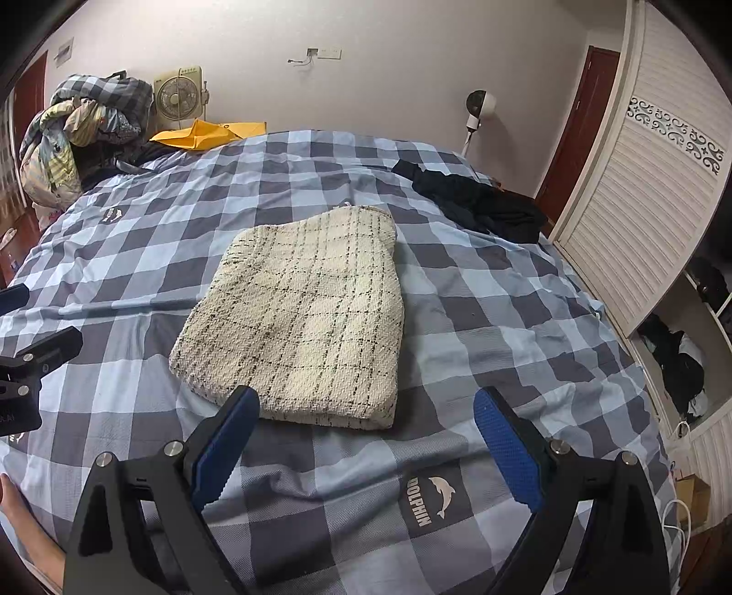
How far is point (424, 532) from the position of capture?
0.22 m

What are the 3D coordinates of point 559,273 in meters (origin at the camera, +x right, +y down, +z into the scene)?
(0.477, -0.100, 0.575)

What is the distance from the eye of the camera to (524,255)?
0.59 m

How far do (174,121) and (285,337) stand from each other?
7.074 ft

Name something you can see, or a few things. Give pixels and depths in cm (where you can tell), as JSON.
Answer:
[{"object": "yellow cloth", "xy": [201, 133], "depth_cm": 73.2}, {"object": "white louvred wardrobe", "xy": [641, 192]}, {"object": "dark garment", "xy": [476, 201], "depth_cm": 66.4}, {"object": "box fan", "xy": [176, 98]}]

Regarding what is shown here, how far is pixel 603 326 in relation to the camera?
477 millimetres

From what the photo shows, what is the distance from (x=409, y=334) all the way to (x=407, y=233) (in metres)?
0.26

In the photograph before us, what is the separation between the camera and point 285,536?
19.7cm

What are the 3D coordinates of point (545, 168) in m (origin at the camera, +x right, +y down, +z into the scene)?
(1.826, -1.475, 2.176)

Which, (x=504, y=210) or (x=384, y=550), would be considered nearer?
(x=384, y=550)

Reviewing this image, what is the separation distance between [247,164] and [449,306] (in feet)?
2.34

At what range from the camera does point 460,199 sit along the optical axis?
2.228 feet

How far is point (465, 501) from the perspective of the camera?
244mm

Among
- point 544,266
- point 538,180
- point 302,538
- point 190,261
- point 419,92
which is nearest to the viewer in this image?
point 302,538

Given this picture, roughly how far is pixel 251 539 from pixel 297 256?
35.5cm

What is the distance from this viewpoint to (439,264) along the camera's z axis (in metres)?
0.50

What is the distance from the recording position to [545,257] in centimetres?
61.5

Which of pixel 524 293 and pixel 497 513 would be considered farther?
pixel 524 293
